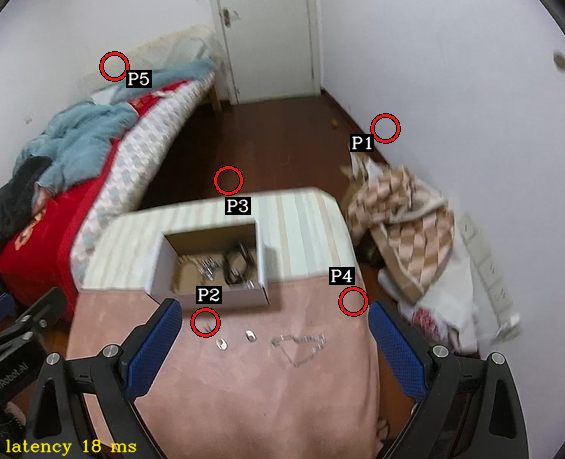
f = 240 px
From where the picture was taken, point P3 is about 1.32 meters away.
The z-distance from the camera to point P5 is 1.45 meters.
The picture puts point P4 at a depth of 0.35 meters.
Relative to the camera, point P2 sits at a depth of 0.35 meters.
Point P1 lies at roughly 1.13 meters from the camera.
